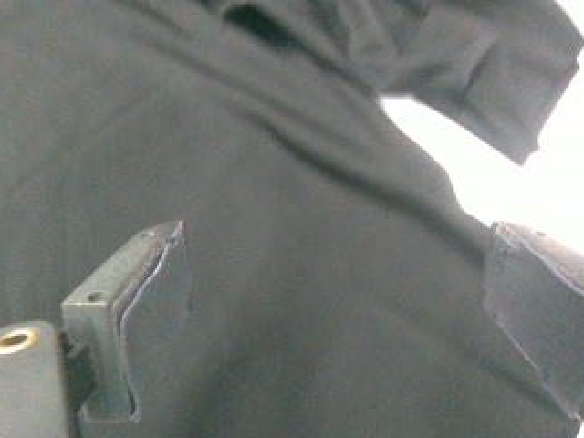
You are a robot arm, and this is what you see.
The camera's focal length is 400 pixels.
(1) Estimate the distance from the camera to point (x=378, y=52).
Solution: About 222 mm from the camera.
(2) How far is it from the shorts near (x=274, y=227) over to point (x=163, y=68)?
Solution: I'd say 103 mm.
(3) From the camera, how far is point (x=440, y=260)?
Solution: Approximately 164 mm.
(4) Please tell me the depth of point (x=163, y=68) as seen from the camera.
Solution: Estimated at 197 mm.
(5) Identify whichever of point (x=298, y=212) and point (x=440, y=101) lies farther from the camera.
Solution: Point (x=440, y=101), it's more distant.
